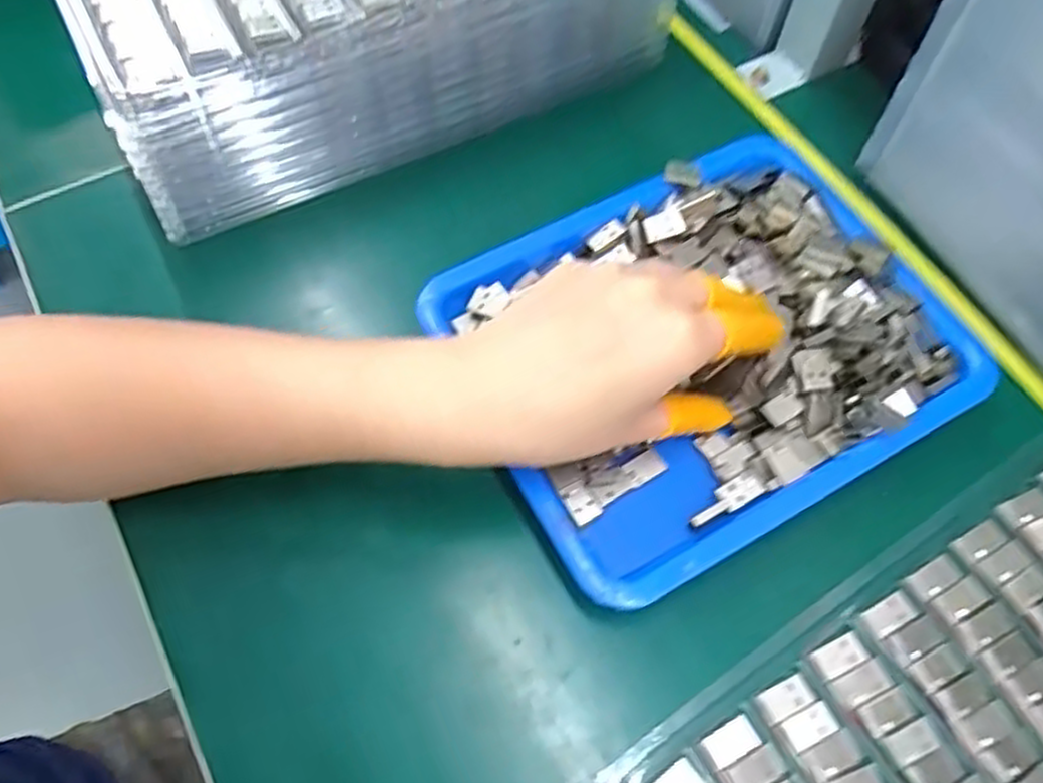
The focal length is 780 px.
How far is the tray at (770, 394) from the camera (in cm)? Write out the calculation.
Endpoints: (521, 496), (904, 264)
Real span ≈ 20.5 cm
Span in pixels = √((904 − 521)² + (496 − 264)²) = 448 px
Distance from the camera = focal length × real span / span in pixels = 780 × 20.5 / 448 = 35.7 cm
